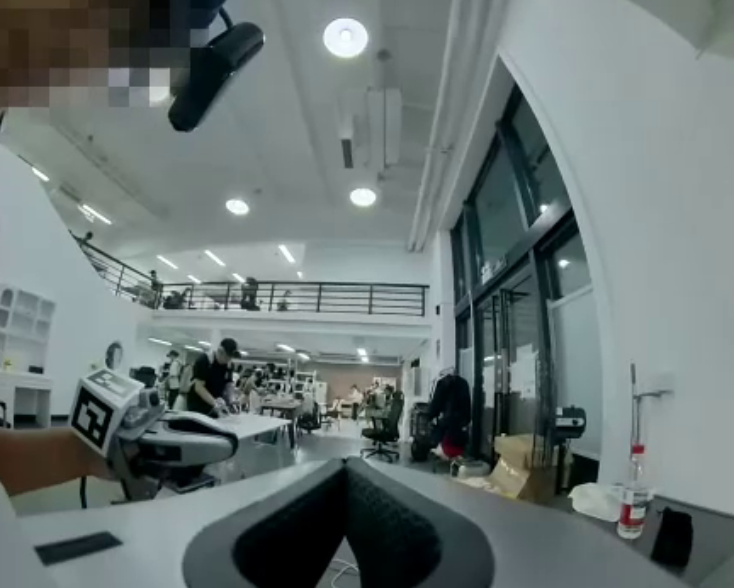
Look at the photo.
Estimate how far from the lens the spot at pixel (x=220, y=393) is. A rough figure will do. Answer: Looks like 2.1 m.
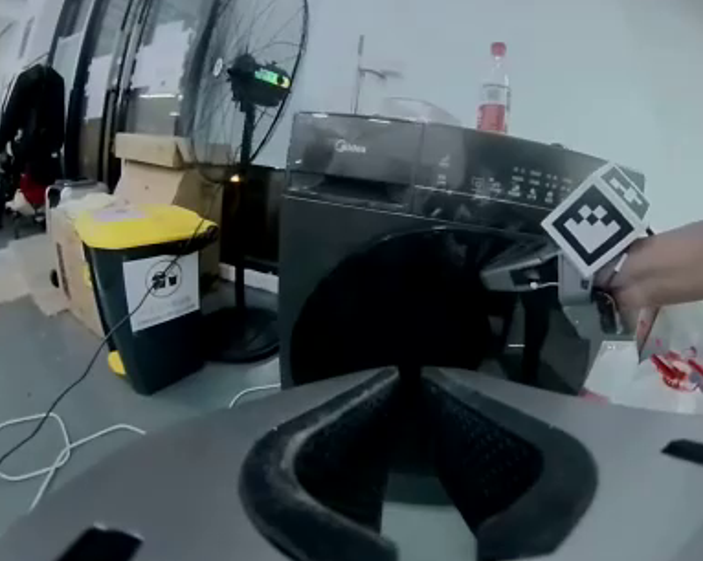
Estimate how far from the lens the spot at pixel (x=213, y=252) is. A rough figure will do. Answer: Looks like 1.5 m.
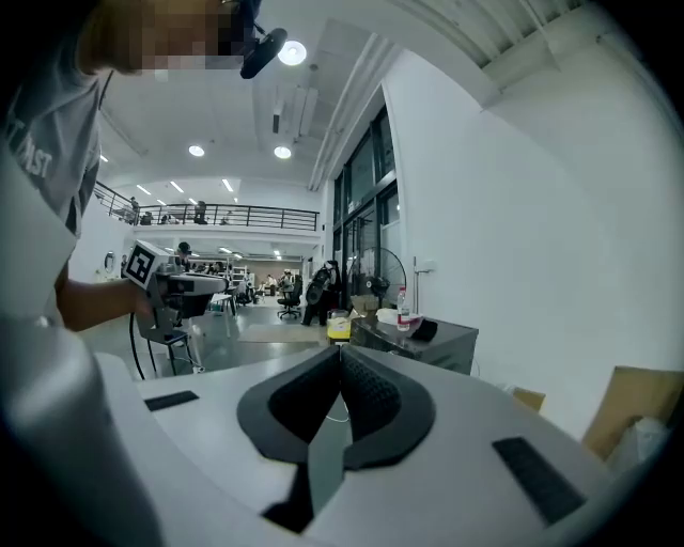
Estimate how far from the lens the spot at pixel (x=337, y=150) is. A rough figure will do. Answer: Looks like 4.1 m.
